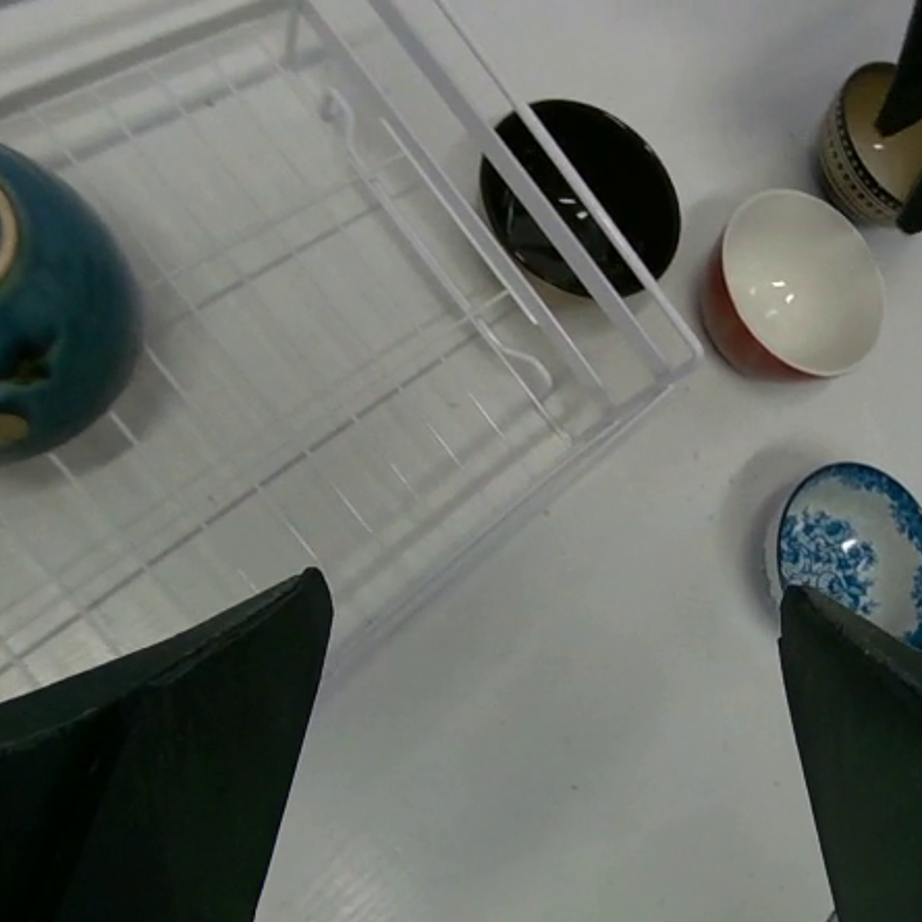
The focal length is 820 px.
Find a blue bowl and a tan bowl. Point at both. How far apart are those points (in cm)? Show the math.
Blue bowl: at (32, 310), depth ≈ 26.5 cm
Tan bowl: at (848, 175), depth ≈ 52.5 cm
Offset in the image plane ≈ 38.4 cm
Depth offset = 52.5 - 26.5 = 26.0 cm
Total distance = sqrt(offset in the image plane^2 + depth offset^2) = sqrt(38.4^2 + 26.0^2) = 46.4 cm
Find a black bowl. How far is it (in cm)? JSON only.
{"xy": [617, 165], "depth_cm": 45.3}
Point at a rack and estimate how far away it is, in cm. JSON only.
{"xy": [360, 399], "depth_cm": 41.1}
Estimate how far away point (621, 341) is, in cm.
48.2
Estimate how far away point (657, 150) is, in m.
0.524
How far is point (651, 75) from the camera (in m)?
0.535
